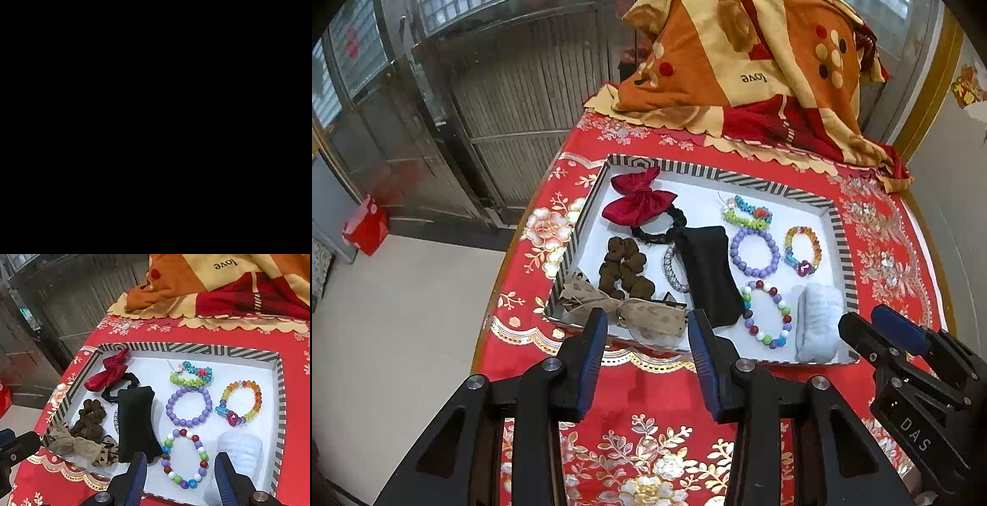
How far does the camera sit from point 61,388?
(a) 18.0 cm
(b) 38.6 cm
(b) 38.6 cm
How far away from the viewer does point 212,269 sit?
(a) 43.4 cm
(b) 12.6 cm
(c) 28.7 cm
(d) 19.0 cm
(a) 43.4 cm
depth from camera for point 26,329
(a) 99.4 cm
(b) 20.7 cm
(c) 45.3 cm
(a) 99.4 cm
What depth does the camera see point 87,489 at?
(a) 24.2 cm
(b) 36.7 cm
(a) 24.2 cm
Depth reading at point 68,377?
(a) 40.5 cm
(b) 25.7 cm
(c) 10.3 cm
(d) 16.3 cm
(a) 40.5 cm
